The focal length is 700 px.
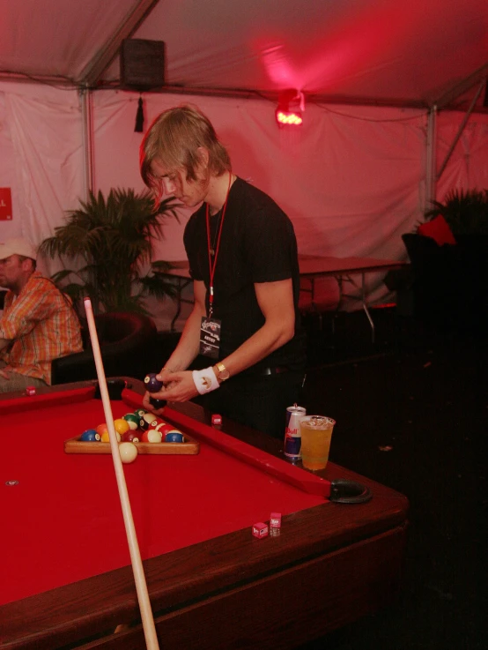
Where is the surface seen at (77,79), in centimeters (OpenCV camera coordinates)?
(-132, -194, 560)

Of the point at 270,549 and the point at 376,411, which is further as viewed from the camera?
the point at 376,411

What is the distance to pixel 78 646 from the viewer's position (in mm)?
1058

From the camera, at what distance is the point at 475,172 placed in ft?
28.6

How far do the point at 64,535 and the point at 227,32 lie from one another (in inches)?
185

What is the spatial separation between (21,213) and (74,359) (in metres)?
2.58

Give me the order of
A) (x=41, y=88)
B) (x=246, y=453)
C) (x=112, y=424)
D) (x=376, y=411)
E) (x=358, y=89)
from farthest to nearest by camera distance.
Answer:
1. (x=358, y=89)
2. (x=41, y=88)
3. (x=376, y=411)
4. (x=246, y=453)
5. (x=112, y=424)

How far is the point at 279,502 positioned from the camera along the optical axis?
4.80ft

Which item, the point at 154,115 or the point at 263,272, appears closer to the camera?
the point at 263,272

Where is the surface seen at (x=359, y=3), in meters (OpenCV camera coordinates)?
(0.87, -2.40, 5.27)

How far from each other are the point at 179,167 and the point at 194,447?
74 centimetres

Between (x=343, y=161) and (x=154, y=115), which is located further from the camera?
(x=343, y=161)

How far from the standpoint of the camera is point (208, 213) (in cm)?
210

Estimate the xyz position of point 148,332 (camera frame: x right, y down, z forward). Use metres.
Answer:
(-0.51, 0.04, 3.76)

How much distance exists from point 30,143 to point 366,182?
3.74 metres

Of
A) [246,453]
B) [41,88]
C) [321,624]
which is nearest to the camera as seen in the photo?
[321,624]

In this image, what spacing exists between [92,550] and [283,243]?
0.97 m

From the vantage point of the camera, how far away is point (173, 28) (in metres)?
5.09

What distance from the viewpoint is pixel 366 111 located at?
7504 mm

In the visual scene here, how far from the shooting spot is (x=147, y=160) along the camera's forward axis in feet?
6.24

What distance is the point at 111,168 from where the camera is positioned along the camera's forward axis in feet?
19.8

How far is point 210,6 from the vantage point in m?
4.88

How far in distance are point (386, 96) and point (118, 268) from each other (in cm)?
361
